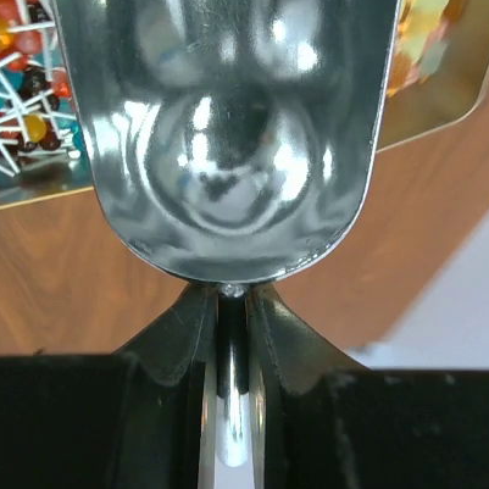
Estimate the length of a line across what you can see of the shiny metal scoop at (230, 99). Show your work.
Physical size ≈ 6.2 cm
Edges: (76, 99), (383, 99)
Size in pixels = 383 - 76 = 307 px
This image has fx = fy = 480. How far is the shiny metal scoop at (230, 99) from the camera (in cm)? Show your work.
Distance = focal length · physical size / size in pixels = 480 · 6.2 / 307 = 9.7 cm
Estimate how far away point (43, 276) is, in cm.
40.0
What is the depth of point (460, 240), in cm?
63.0
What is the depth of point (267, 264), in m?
0.11
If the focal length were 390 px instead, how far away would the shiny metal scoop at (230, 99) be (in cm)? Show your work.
Distance = focal length · physical size / size in pixels = 390 · 6.2 / 307 = 7.9 cm
